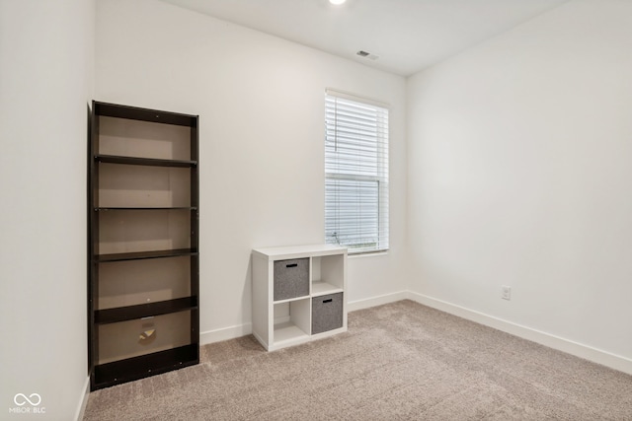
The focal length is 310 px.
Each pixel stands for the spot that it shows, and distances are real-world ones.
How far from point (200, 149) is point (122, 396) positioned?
5.89 feet

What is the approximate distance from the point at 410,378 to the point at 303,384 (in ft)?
2.36

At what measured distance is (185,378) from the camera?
2.05 meters

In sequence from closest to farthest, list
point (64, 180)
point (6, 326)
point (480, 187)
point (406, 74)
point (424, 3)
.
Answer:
point (6, 326) → point (64, 180) → point (424, 3) → point (480, 187) → point (406, 74)

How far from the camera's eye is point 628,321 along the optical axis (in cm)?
214

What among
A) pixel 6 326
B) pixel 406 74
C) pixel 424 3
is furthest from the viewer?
pixel 406 74

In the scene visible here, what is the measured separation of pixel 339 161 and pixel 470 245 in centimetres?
163

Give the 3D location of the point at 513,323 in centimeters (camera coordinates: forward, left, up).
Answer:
(280, -180, -104)

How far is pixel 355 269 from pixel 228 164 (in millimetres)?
1782

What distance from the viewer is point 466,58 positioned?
3.17 metres

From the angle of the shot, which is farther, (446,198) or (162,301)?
(446,198)

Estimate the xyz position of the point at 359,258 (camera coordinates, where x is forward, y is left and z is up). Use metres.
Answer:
(3.47, -0.50, -0.55)

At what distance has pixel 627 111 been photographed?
2.14 m

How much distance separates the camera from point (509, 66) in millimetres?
2814

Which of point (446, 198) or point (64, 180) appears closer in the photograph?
point (64, 180)

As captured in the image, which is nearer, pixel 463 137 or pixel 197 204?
pixel 197 204

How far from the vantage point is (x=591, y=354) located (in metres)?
2.31

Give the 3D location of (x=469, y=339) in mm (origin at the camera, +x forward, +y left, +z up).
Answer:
(2674, -1342, -1130)

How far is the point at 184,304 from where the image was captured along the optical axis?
2.27 metres

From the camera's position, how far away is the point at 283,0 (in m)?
2.40

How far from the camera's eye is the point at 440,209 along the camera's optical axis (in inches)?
137

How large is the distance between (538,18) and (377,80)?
155 cm

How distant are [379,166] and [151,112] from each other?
2480 millimetres
